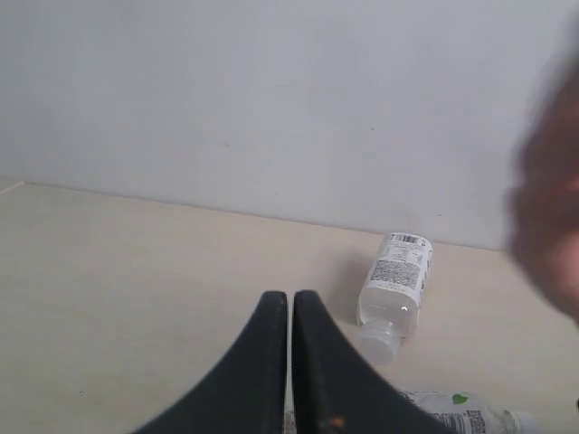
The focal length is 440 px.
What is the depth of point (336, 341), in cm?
8.9
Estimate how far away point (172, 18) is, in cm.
62.5
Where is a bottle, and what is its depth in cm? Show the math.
Location: (391, 296)
Edge pixels: (361, 292), (420, 305)
Size in the image = sqrt((420 - 361)^2 + (305 - 292)^2) = 60 px
Physical size: about 6.1 cm
Depth = focal length * physical size / size in the image = 440 * 6.1 / 60 = 44.7 cm
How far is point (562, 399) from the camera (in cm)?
41.1
